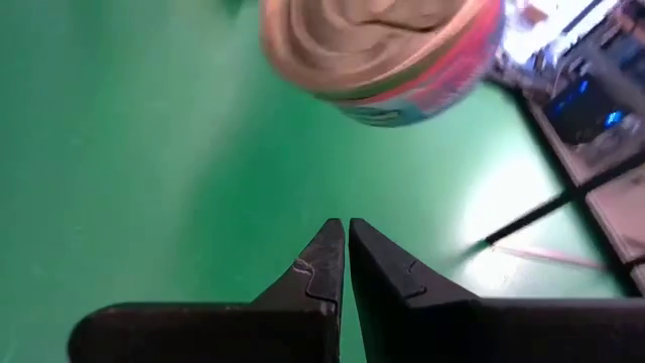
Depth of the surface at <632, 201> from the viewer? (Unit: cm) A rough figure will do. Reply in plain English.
Seen from the camera, the surface at <632, 201> lies at a depth of 259 cm.

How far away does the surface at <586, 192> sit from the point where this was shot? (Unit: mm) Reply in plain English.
From the lens, the surface at <586, 192> is about 258 mm away.

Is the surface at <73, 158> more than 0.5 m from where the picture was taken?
No

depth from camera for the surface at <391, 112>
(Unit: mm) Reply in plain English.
The estimated depth of the surface at <391, 112> from the camera is 158 mm.

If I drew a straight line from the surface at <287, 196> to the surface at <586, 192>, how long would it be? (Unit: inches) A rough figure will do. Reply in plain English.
The 3D distance between the surface at <287, 196> and the surface at <586, 192> comes to 9 in.

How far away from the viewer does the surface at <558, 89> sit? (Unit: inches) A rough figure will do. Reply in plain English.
The camera is separated from the surface at <558, 89> by 118 in.

